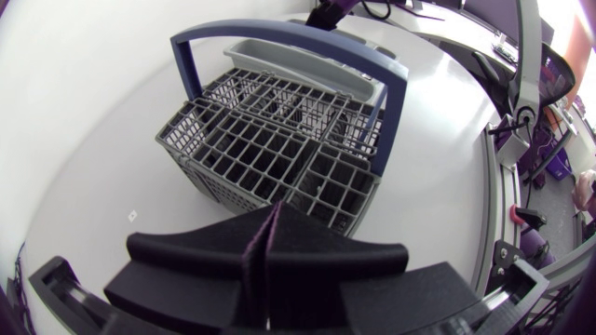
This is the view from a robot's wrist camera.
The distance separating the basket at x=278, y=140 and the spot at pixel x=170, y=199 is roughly 215 mm.
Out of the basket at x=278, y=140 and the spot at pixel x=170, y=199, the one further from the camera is the spot at pixel x=170, y=199.
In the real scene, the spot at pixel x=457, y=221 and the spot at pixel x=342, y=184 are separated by 247 mm, point to point.
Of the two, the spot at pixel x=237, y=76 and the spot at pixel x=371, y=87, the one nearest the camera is the spot at pixel x=237, y=76.
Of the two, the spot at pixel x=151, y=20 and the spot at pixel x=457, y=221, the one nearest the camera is the spot at pixel x=457, y=221.
